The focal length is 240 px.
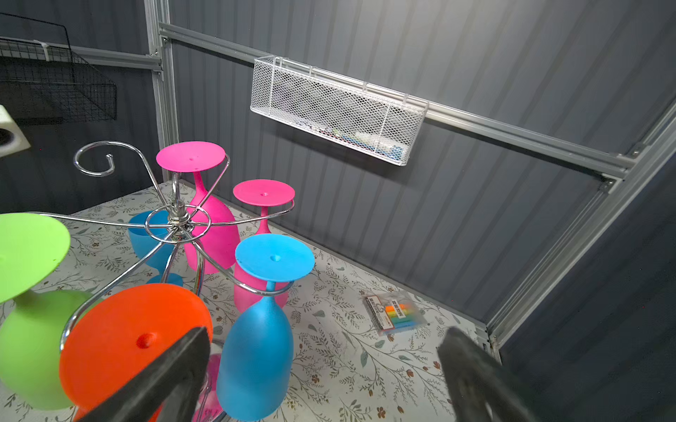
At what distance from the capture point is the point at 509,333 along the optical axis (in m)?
0.625

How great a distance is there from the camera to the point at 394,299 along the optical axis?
64.6 centimetres

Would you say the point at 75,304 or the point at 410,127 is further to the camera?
the point at 410,127

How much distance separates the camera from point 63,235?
0.177 m

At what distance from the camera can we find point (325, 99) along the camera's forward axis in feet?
1.653

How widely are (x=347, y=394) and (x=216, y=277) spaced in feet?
1.251

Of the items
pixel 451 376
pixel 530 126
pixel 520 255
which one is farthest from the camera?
pixel 520 255

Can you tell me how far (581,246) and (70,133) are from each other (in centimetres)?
125.7

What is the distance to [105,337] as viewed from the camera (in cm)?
14.2

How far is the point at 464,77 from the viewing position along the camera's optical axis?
19.36 inches

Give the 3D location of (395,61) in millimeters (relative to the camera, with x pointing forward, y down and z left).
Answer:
(530, -303, -157)

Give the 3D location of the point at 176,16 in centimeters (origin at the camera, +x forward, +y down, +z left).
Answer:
(70.7, -53.3, 44.5)

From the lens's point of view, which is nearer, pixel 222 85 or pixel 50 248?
pixel 50 248

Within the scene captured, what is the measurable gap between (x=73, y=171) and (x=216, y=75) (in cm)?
47.5

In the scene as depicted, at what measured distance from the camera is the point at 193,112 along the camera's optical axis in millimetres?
819

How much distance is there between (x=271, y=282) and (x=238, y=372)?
0.317 feet

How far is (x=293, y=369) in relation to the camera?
45.3 centimetres

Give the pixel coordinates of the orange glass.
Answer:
(120, 336)
